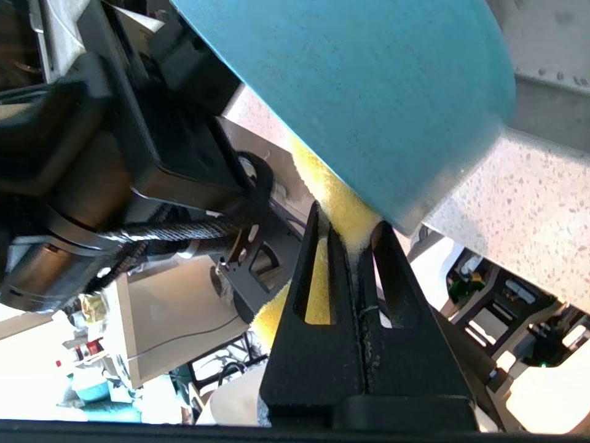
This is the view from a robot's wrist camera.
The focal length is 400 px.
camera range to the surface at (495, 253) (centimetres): 32
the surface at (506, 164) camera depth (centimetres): 30
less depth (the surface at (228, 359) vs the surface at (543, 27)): surface at (543, 27)
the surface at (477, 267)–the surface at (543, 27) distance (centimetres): 73
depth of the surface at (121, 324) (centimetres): 156
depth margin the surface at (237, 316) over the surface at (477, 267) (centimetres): 100
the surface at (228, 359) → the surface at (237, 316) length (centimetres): 61
